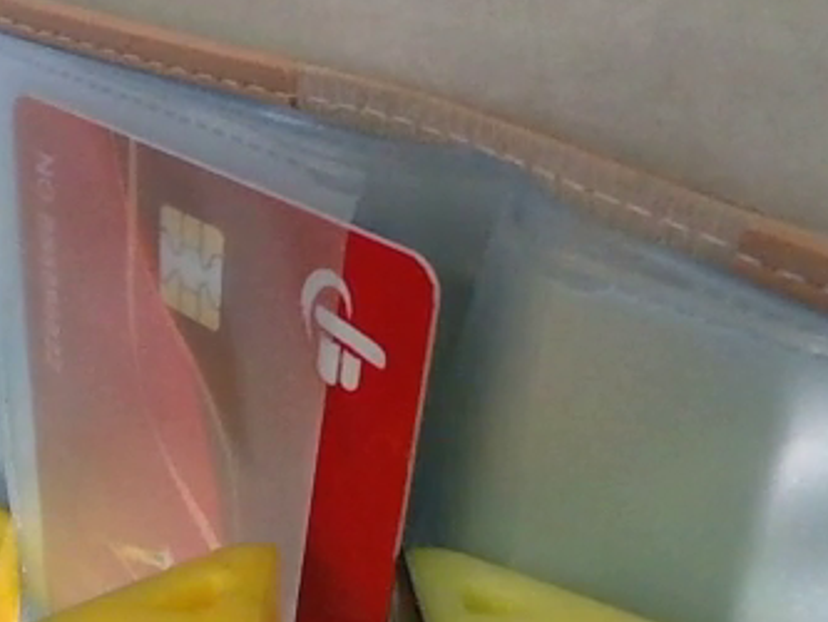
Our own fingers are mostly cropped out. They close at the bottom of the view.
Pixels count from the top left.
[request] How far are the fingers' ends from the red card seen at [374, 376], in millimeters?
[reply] 25 mm.
